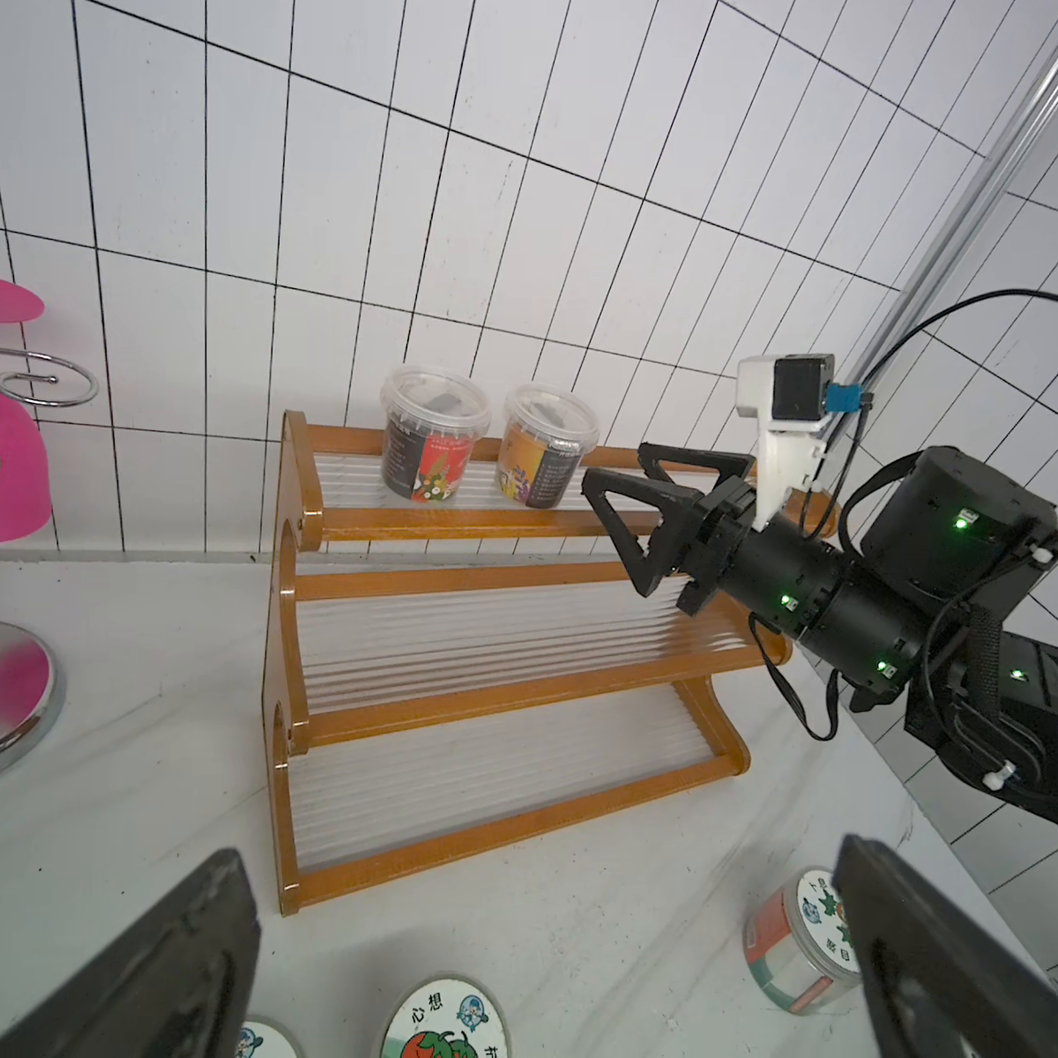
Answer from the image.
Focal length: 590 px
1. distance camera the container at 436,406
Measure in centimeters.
Estimated at 36.2 centimeters.
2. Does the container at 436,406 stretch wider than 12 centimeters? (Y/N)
N.
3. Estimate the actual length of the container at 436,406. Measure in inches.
Best guess, 3.2 inches.
